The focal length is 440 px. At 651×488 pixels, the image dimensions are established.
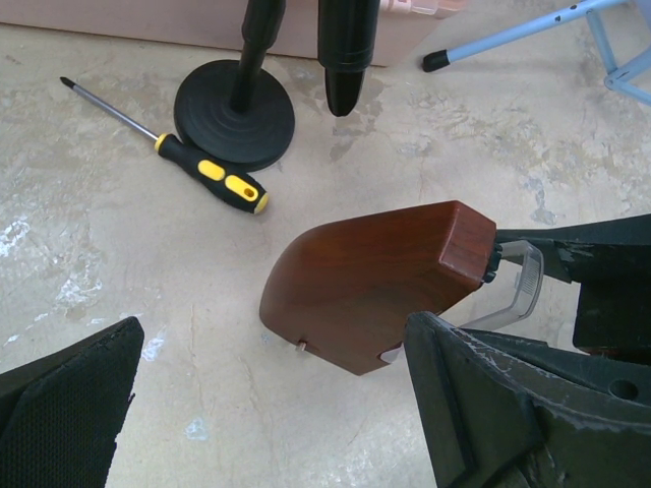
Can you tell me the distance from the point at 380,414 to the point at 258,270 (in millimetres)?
161

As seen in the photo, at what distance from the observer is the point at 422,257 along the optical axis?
8.15 inches

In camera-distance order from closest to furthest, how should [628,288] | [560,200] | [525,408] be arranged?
[525,408]
[628,288]
[560,200]

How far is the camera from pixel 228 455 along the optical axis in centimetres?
32.4

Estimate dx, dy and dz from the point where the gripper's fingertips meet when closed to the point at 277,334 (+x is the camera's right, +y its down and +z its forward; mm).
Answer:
(-25, 49, 214)

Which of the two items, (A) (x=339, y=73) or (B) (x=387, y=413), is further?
(B) (x=387, y=413)

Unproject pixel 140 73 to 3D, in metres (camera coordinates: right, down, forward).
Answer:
(-0.165, -0.152, 0.381)

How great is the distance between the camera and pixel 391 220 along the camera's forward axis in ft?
0.76

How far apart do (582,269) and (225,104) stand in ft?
0.97

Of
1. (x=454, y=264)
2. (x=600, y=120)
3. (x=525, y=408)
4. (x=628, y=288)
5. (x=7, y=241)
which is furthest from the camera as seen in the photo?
(x=600, y=120)

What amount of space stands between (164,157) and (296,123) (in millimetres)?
131

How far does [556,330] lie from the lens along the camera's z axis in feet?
1.51

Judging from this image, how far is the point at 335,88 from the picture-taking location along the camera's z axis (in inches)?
10.19

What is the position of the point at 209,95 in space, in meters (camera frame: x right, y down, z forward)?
(-0.102, -0.130, 0.377)

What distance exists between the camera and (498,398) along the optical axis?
8.5 cm

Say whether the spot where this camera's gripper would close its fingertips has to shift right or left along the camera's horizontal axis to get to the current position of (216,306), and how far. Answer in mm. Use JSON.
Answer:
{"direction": "left", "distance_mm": 74}

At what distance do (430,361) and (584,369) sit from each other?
0.360 ft

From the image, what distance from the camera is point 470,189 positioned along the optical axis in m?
0.47

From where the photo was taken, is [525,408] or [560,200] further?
[560,200]

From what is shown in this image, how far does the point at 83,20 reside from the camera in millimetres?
352

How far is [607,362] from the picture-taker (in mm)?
192

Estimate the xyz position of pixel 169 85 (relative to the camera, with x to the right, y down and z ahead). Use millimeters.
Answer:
(-141, -143, 388)

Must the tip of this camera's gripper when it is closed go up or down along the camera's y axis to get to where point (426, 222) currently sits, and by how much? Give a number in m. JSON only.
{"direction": "up", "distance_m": 0.037}

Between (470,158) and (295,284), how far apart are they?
291 millimetres

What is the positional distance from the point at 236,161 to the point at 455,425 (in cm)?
31.2

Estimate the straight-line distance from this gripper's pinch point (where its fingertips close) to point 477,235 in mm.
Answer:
109

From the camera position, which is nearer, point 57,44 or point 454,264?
point 454,264
